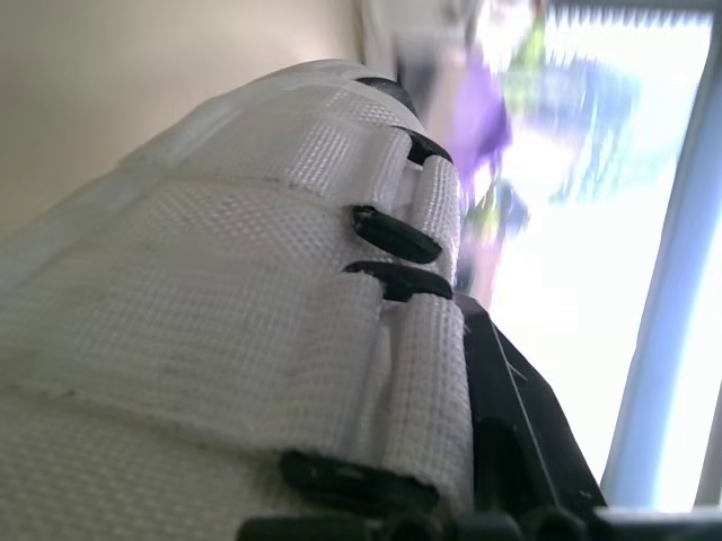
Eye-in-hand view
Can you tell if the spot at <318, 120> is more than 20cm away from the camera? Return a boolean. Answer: false
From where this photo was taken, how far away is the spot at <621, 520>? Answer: 5.4cm
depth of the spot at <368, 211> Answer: 7.1cm
